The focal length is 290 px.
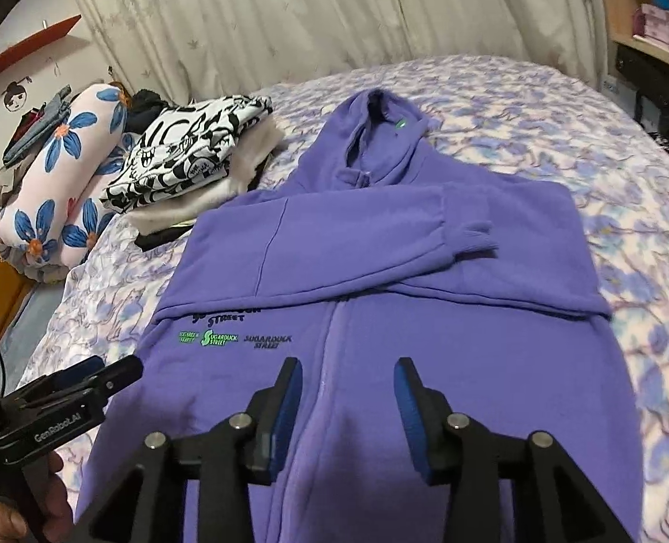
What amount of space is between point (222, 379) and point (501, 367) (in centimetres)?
23.1

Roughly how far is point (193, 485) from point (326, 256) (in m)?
0.25

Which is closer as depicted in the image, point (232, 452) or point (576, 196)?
point (232, 452)

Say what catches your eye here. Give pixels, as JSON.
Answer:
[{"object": "curtain", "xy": [299, 14]}, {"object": "rolled flowered quilt", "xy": [56, 176]}]

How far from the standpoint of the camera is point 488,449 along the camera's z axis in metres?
0.06

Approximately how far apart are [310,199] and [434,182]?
0.513ft

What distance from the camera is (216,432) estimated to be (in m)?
0.07

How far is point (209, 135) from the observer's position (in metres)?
0.38

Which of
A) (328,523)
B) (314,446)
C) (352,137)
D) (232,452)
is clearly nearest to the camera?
(232,452)

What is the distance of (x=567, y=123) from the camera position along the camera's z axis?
38.9 centimetres

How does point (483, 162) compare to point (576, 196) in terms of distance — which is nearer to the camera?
point (576, 196)

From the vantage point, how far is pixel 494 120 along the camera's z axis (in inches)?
17.23

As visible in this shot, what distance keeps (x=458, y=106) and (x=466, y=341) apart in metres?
0.52

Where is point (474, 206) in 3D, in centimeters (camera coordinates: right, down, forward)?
(15.0, -7.2, 28.5)

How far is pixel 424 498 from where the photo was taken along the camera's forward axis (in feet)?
0.43

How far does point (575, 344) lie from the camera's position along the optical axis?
163 mm

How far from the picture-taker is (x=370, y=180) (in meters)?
0.38

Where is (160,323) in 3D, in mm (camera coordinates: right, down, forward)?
(-206, 58, 299)
